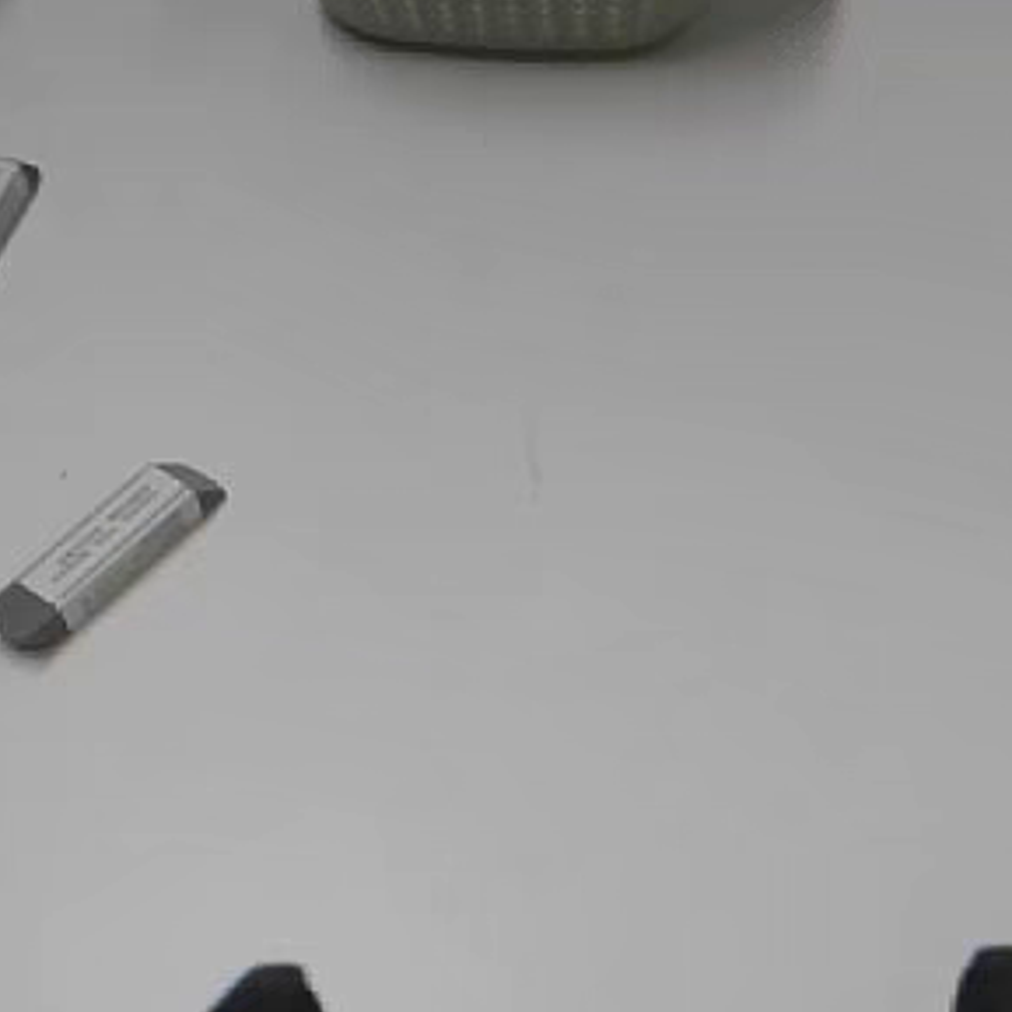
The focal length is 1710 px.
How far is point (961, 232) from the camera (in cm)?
47.4
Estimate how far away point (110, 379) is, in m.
0.447
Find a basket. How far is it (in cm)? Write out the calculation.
Location: (565, 8)
Endpoints: (327, 7), (705, 7)
Apparent size = 705 - 327 = 378 px
Real size: about 11.0 cm
Distance from the camera = focal length * real size / apparent size = 1710 * 11.0 / 378 = 49.8 cm
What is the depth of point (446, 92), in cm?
50.6
